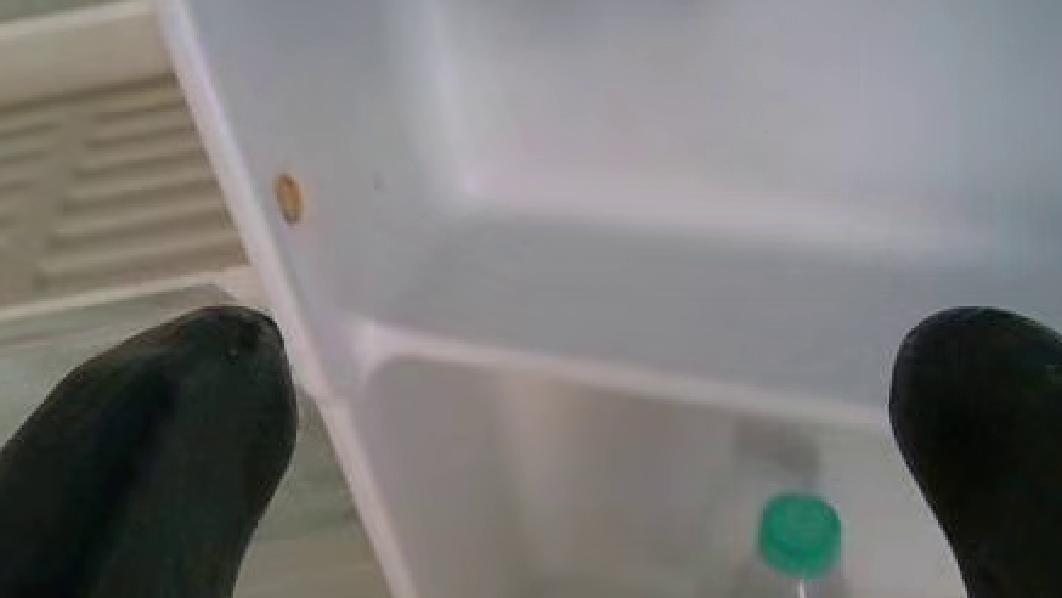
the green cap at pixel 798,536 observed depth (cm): 35.1
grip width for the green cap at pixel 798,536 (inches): 1.1
